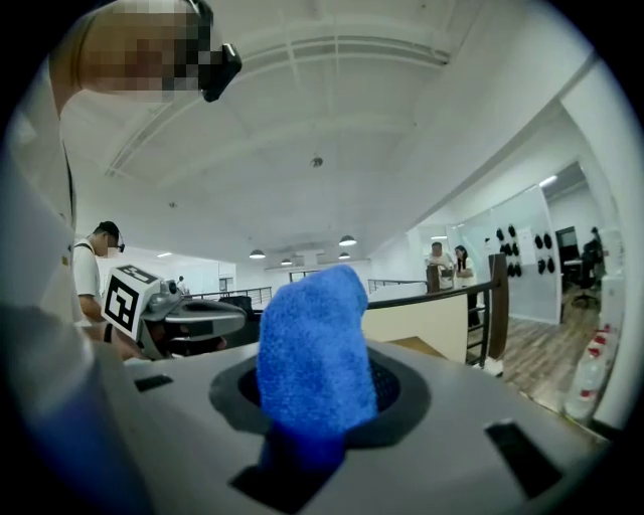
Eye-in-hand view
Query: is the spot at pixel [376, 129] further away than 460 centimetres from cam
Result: No
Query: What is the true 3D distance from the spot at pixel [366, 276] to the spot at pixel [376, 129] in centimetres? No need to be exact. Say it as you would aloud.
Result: Six hundred sixty centimetres
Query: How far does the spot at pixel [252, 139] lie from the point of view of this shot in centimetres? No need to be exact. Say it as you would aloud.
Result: Two hundred four centimetres
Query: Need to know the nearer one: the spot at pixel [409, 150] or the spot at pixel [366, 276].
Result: The spot at pixel [409, 150]
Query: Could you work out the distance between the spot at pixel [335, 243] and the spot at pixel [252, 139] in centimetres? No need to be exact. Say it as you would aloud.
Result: Five hundred twenty-four centimetres
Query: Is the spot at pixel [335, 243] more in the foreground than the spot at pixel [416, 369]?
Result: No
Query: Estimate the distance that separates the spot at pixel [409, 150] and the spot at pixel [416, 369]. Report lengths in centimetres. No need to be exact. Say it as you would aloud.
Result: Three hundred thirty-two centimetres
